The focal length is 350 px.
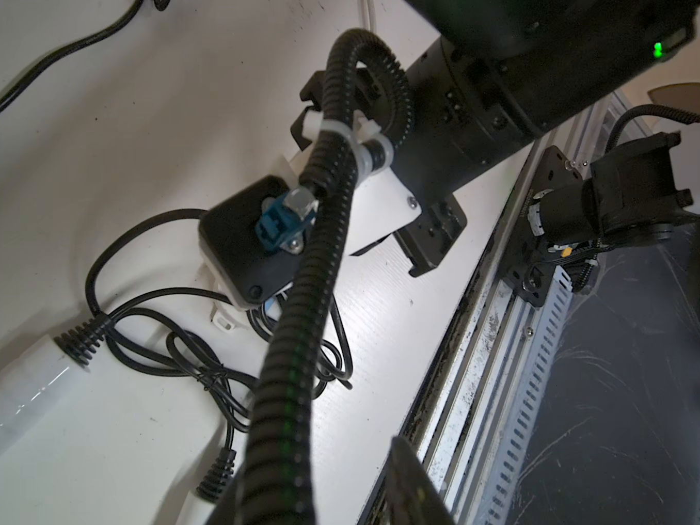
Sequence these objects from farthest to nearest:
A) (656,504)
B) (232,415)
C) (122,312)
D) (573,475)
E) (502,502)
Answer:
(656,504), (573,475), (502,502), (232,415), (122,312)

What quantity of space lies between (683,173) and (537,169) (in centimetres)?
16.3

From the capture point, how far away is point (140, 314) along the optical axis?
0.231 m

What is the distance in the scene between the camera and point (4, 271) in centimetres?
20.4

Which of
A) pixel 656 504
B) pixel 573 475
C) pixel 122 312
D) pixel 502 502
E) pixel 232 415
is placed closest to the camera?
pixel 122 312

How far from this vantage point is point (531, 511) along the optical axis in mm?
373

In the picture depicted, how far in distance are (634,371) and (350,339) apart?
0.431 meters

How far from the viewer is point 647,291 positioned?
20.91 inches

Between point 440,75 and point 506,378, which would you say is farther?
point 506,378

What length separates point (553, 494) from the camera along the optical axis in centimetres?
39.1

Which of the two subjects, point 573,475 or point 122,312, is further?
point 573,475

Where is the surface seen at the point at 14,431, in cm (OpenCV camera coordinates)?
(-18.3, 8.6, 17.9)

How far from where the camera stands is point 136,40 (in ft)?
0.837

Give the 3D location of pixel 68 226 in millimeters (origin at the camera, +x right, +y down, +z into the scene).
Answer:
(-190, -23, 222)

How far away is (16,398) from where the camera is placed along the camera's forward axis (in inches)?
7.03

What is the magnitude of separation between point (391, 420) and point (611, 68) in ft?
0.925

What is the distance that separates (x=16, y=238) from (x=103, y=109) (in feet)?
0.331

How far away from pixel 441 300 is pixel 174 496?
10.85 inches

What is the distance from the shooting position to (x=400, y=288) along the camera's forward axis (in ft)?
1.122

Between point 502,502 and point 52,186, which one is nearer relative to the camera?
point 52,186

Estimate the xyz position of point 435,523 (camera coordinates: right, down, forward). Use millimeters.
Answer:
(16, 46, 66)

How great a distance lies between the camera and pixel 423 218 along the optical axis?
0.607ft

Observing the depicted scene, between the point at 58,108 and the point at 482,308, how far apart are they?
16.10 inches
